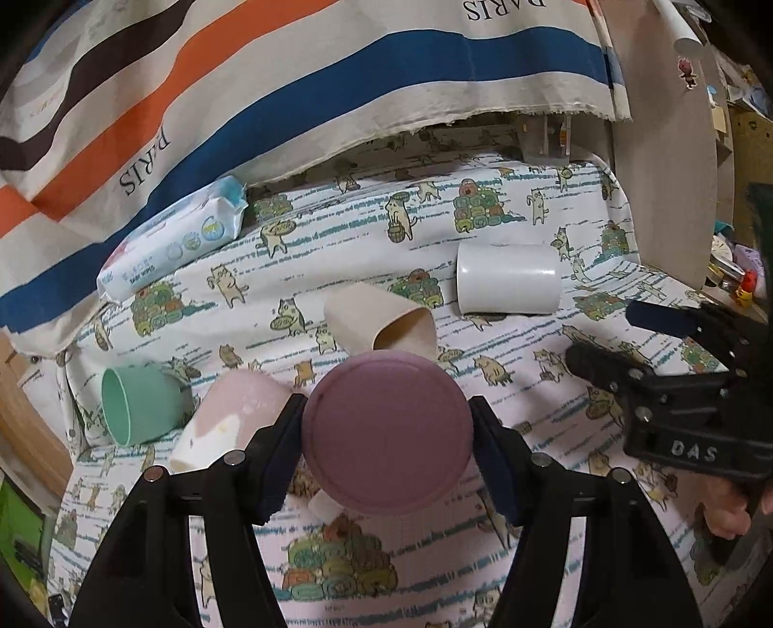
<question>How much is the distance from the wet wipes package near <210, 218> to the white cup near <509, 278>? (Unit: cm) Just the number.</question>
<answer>30.8</answer>
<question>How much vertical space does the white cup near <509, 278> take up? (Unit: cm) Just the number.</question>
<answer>7.7</answer>
